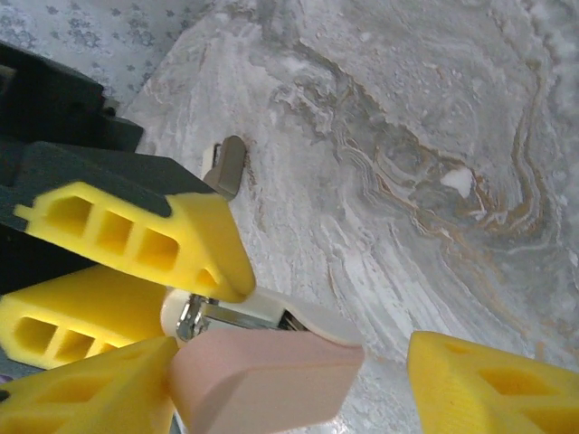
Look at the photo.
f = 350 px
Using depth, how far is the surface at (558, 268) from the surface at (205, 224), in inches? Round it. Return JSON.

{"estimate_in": 7}

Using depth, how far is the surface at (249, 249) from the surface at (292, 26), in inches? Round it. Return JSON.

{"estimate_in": 10}

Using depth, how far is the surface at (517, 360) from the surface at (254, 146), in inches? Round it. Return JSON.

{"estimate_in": 13}

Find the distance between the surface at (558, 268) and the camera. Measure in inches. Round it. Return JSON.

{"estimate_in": 7}

